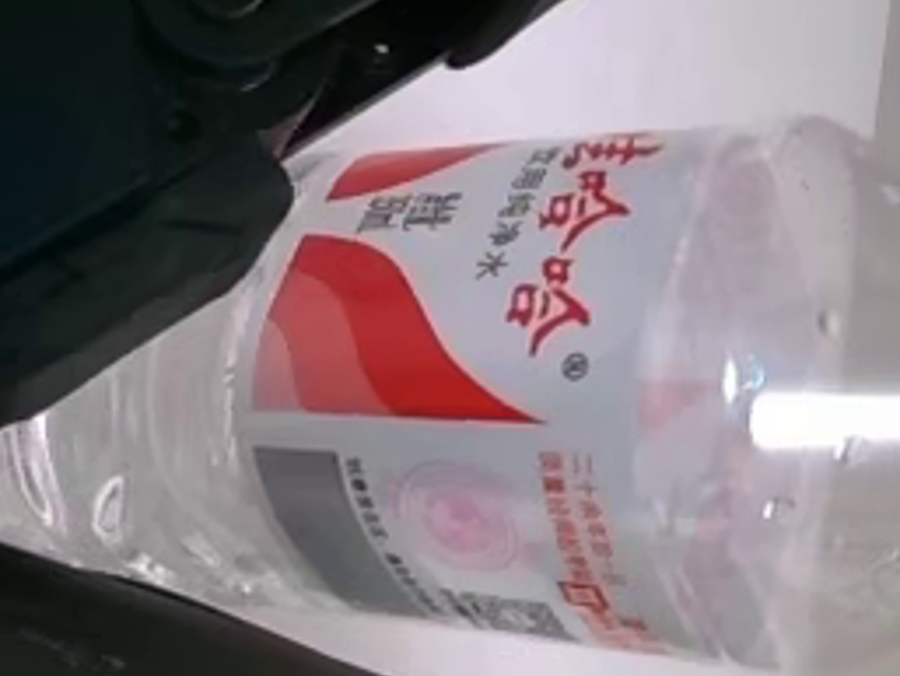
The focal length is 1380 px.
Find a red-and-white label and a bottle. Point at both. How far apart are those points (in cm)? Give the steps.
Red-and-white label: at (442, 355), depth ~ 13.3 cm
Bottle: at (747, 397), depth ~ 12.3 cm
Difference in the image plane ~ 2.7 cm
Depth difference = 13.3 - 12.3 = 1.0 cm
Straight-line distance = sqrt(difference in the image plane**2 + depth difference**2) = sqrt(2.7**2 + 1.0**2) = 2.9 cm
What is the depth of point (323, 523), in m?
0.147
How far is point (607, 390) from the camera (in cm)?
12.6
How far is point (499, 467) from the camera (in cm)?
13.2
